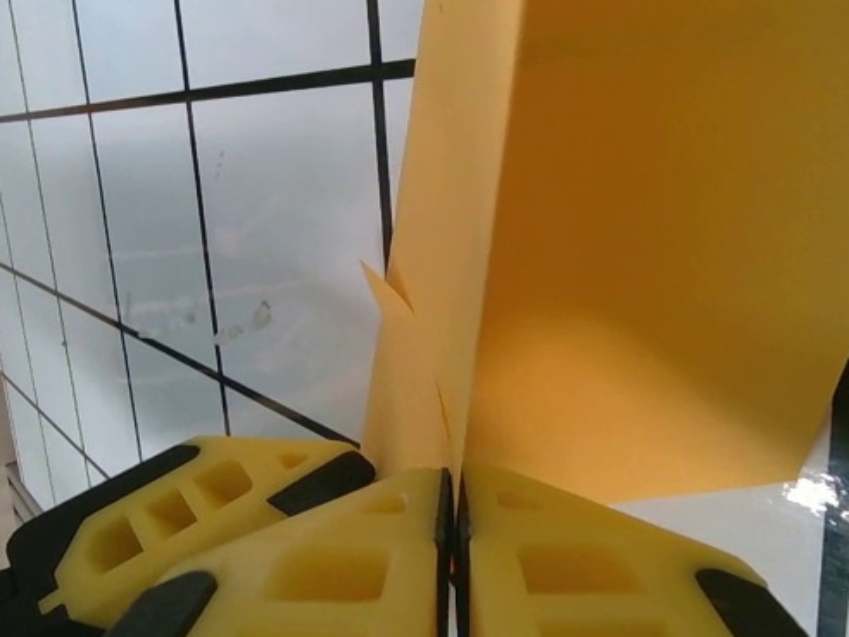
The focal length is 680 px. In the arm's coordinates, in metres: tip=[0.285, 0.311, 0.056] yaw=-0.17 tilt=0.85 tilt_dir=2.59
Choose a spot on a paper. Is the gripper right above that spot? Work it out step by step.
Paper: pixel (704, 38)
Spot straight below the gripper: (593, 426)
Error right in the picture ≈ 0.018 m
Error up in the picture ≈ 0.061 m
Picture right, in the arm's axes = (cos(yaw), sin(yaw)) = (cos(-0.17), sin(-0.17)) = (0.986, -0.169)
Picture up, in the arm's axes = (-sin(yaw), cos(yaw)) = (0.169, 0.986)
Move = error right × picture right + error up × picture up = 0.018 × (0.986, -0.169) + 0.061 × (0.169, 0.986) = (0.028, 0.057) m
Target = tip + move = (0.285, 0.311) + (0.028, 0.057) = (0.313, 0.368) m
Length of the move = √(0.028² + 0.057²) = 0.064 m
Lined up (within 0.02 m)? 0.064 ≥ 0.02, so no
